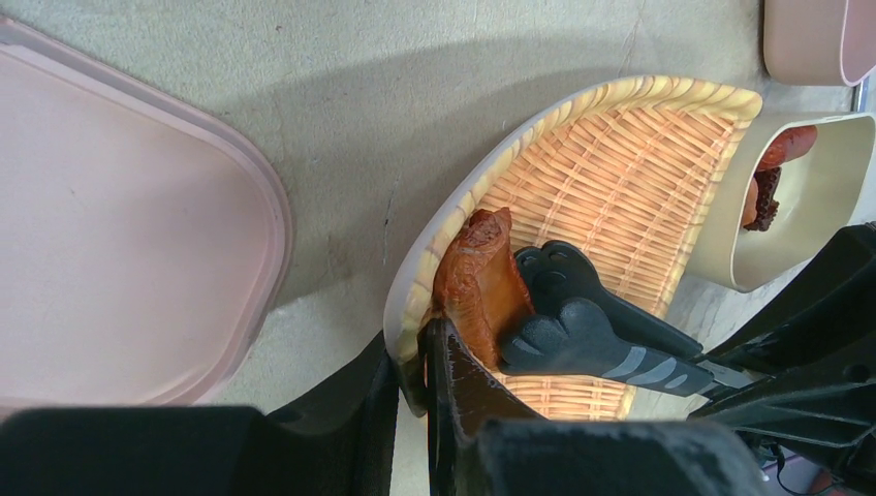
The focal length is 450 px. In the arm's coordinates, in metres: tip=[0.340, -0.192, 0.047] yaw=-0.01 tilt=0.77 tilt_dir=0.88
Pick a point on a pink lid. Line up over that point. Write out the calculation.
Pink lid: at (147, 224)
Where the gripper would land: (376, 291)
Gap right in the picture ≈ -0.072 m
Gap up in the picture ≈ 0.036 m
Picture right, in the arm's axes = (cos(yaw), sin(yaw)) = (cos(-0.01), sin(-0.01)) = (1.000, -0.010)
Picture up, in the arm's axes = (-sin(yaw), cos(yaw)) = (0.010, 1.000)
Move = gap right × picture right + gap up × picture up = -0.072 × (1.000, -0.010) + 0.036 × (0.010, 1.000) = (-0.072, 0.037) m
New position = tip + move = (0.340, -0.192) + (-0.072, 0.037) = (0.268, -0.155) m
Length of the move = √((-0.072)² + 0.037²) = 0.081 m
Lined up already (within 0.02 m)? 0.081 ≥ 0.02, so no
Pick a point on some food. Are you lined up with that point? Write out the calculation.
Food: at (481, 293)
Where the gripper would land: (376, 291)
Gap right in the picture ≈ 0.023 m
Gap up in the picture ≈ 0.008 m
Picture right, in the arm's axes = (cos(yaw), sin(yaw)) = (cos(-0.01), sin(-0.01)) = (1.000, -0.010)
Picture up, in the arm's axes = (-sin(yaw), cos(yaw)) = (0.010, 1.000)
Move = gap right × picture right + gap up × picture up = 0.023 × (1.000, -0.010) + 0.008 × (0.010, 1.000) = (0.023, 0.008) m
New position = tip + move = (0.340, -0.192) + (0.023, 0.008) = (0.363, -0.184) m
Length of the move = √(0.023² + 0.008²) = 0.024 m
Lined up (within 0.02 m)? 0.024 ≥ 0.02, so no
